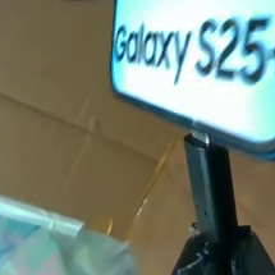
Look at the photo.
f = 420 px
Of the pair the spot at pixel column 87, row 69 and the plug at pixel column 212, row 188, the one farther out is the spot at pixel column 87, row 69.
The spot at pixel column 82, row 124 sits deeper in the scene than the spot at pixel column 247, row 238, by 819 millimetres.
The spot at pixel column 87, row 69 and the plug at pixel column 212, row 188 sit about 803 millimetres from each other.
Going straight from the spot at pixel column 37, row 158 to the spot at pixel column 74, row 113 covers 121 millimetres.
The actual distance between the spot at pixel column 30, row 146 and the spot at pixel column 247, row 238 is close to 853 millimetres.
The distance between the lens and the spot at pixel column 74, row 113 is 896 millimetres.
The spot at pixel column 30, row 146 has a depth from the camera of 906 millimetres.
